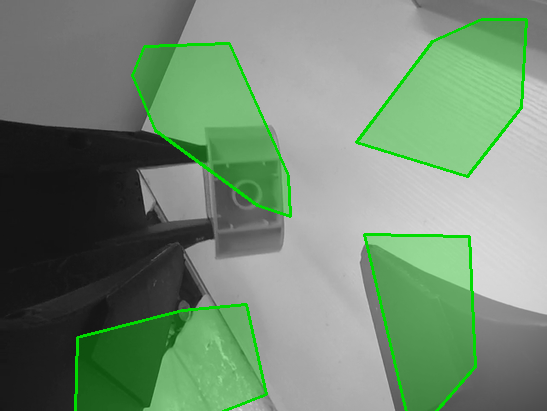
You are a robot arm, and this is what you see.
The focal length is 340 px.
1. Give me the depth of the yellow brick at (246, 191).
Maybe 15.1 cm.
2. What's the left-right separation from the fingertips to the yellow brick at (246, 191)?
Around 1.1 cm left.
